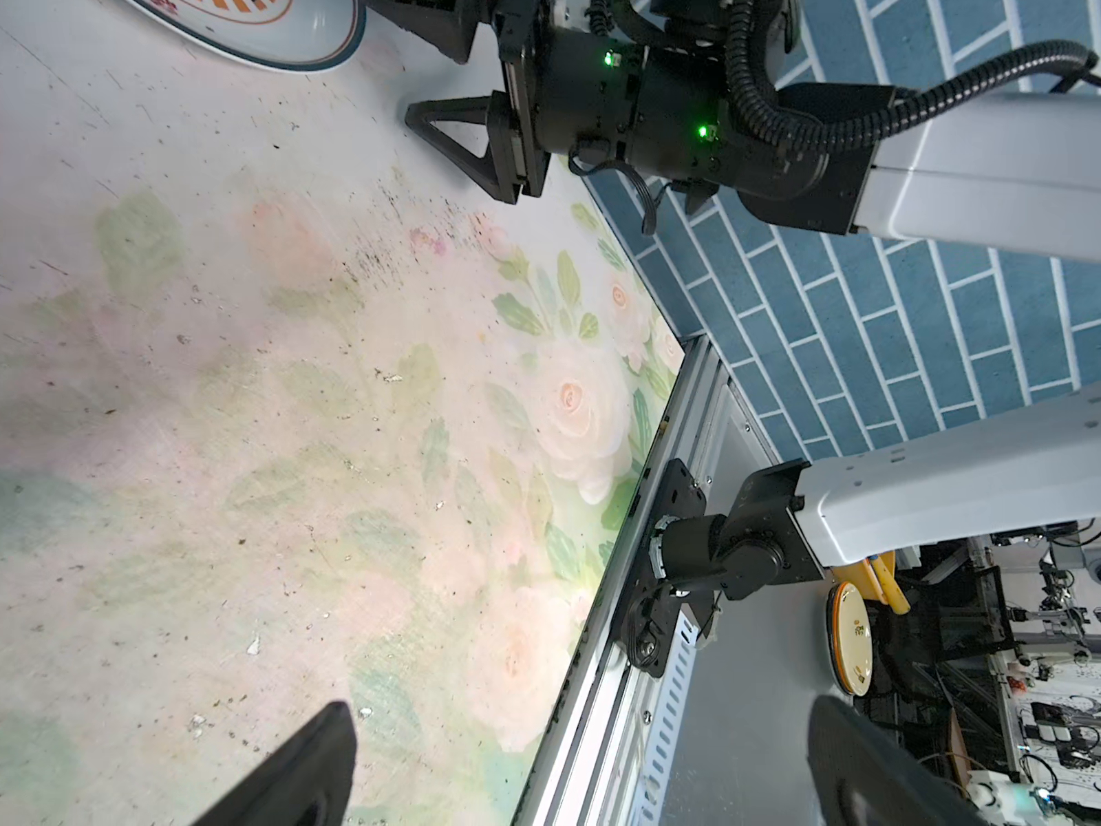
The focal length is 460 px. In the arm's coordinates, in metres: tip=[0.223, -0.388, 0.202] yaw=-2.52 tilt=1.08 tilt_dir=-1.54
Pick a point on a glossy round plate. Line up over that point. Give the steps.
Glossy round plate: at (292, 36)
Spot straight below the gripper: (279, 673)
Gap right in the image ≈ -0.062 m, after correcting for the viewing angle (in raw pixels, the point is right of the landing spot)
Gap up in the image ≈ 0.338 m
Image right, in the arm's axes = (cos(yaw), sin(yaw)) = (cos(-2.52), sin(-2.52)) = (-0.813, -0.582)
Image up, in the arm's axes = (-sin(yaw), cos(yaw)) = (0.582, -0.813)
Move = gap right · image right + gap up · image up = -0.062 · (-0.813, -0.582) + 0.338 · (0.582, -0.813) = (0.247, -0.239) m
Target = tip + move = (0.223, -0.388) + (0.247, -0.239) = (0.470, -0.627) m
Distance to move = √(0.247² + (-0.239)²) = 0.344 m
Lined up already (within 0.02 m)? 0.344 ≥ 0.02, so no
